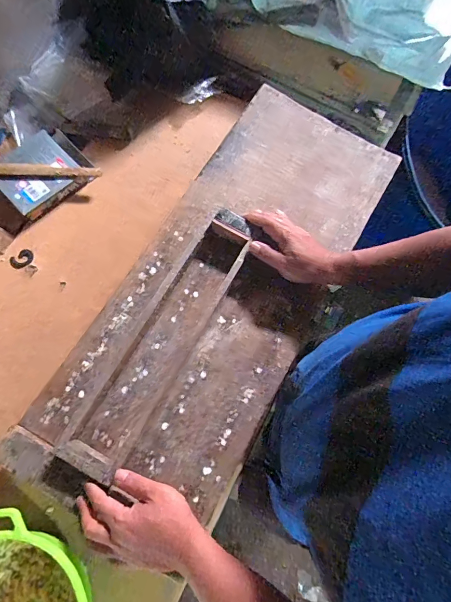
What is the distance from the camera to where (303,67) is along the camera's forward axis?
844 mm

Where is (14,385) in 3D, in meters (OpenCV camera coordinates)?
(-0.337, 0.134, 0.587)

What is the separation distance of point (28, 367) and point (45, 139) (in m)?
0.44

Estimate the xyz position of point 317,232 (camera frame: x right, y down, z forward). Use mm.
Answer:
(159, -117, 637)

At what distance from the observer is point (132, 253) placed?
0.68m

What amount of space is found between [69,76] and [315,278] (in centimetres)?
62.9

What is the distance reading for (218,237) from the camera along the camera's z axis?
59.1 centimetres

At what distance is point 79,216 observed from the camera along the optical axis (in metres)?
0.69

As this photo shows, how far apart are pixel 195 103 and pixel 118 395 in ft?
1.93

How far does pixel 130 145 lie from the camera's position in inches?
28.96

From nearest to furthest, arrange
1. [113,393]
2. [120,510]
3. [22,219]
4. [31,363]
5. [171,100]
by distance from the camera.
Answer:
[120,510]
[113,393]
[31,363]
[22,219]
[171,100]

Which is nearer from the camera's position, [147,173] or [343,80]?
[147,173]

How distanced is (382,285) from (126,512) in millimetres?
443

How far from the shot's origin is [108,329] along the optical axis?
56.9 centimetres

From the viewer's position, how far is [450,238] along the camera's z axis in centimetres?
46.4

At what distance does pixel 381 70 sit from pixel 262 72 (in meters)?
0.25

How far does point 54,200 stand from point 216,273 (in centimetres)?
34.3

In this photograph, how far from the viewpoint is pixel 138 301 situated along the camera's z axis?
1.911 feet

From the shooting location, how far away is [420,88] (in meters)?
0.83

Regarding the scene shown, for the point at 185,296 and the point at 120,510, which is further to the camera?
the point at 185,296

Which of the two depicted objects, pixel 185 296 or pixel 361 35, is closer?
pixel 185 296

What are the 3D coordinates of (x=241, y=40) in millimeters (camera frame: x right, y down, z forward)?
(37, -585, 828)

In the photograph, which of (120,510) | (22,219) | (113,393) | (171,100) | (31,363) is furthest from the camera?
(171,100)
